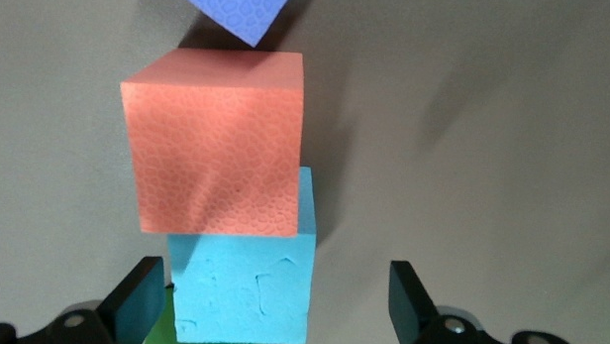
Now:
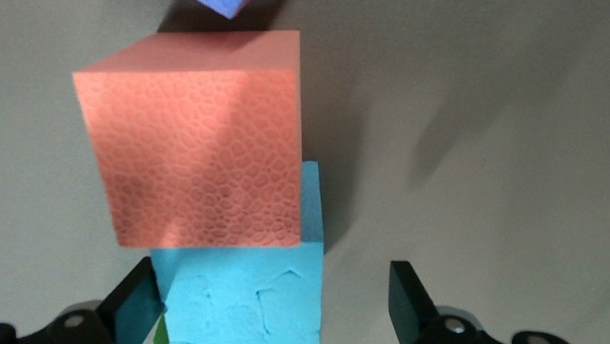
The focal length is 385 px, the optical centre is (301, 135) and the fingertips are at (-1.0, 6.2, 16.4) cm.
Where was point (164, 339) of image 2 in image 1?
[171, 317]
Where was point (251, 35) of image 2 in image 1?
[262, 55]
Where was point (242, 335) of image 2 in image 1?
[239, 315]
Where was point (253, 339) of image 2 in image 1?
[249, 319]
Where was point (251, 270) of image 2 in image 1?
[253, 257]
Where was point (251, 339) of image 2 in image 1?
[247, 319]
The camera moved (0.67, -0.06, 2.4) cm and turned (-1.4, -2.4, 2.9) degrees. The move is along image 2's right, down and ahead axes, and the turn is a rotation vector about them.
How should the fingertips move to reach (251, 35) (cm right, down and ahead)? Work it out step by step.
In image 1: (262, 55)
Lens distortion: small
With the camera's turn undone = (262, 55) rotated by (1.4, 2.4, -2.9) degrees = (274, 47)
Shift in x = 274 - 251 = 23 px
Pixels from centre = 274 - 301 = -27 px
Depth = (focal length × move right - pixels from centre × move ahead) / shift = (385 × 0.67 - (-27) × 2.4) / 23 = (257.95 - (-64.8)) / 23 = 322.75 / 23 = 14.0 cm
Right of the camera = (x - centre x) × depth / focal length = (251 - 301) × 14.0 / 385 = -1.8 cm
Down from the camera = (y - centre y) × depth / focal length = (35 - 135) × 14.0 / 385 = -3.6 cm
Offset = (right, down, depth) - fingertips = (-1.8, -3.6, 14.0) - (-1.0, 6.2, 16.4) = (-0.8, -9.8, -2.4) cm
Between the fingers? no
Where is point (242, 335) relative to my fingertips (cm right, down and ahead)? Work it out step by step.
In image 1: (239, 315)
Lens distortion: small
With the camera's turn undone = (239, 315) rotated by (1.4, 2.4, -2.9) degrees = (265, 305)
Shift in y = 305 - 335 = -30 px
Pixels from centre = 305 - 135 = 170 px
Depth = (focal length × move down - pixels from centre × move ahead) / shift = (385 × (-0.06) - 170 × 2.4) / (-30) = (-23.1 - 408) / (-30) = -431.1 / (-30) = 14.4 cm
Right of the camera = (x - centre x) × depth / focal length = (242 - 301) × 14.4 / 385 = -2.2 cm
Down from the camera = (y - centre y) × depth / focal length = (335 - 135) × 14.4 / 385 = 7.5 cm
Offset = (right, down, depth) - fingertips = (-2.2, 7.5, 14.4) - (-1.0, 6.2, 16.4) = (-1.2, 1.3, -2.0) cm
Between the fingers? maybe
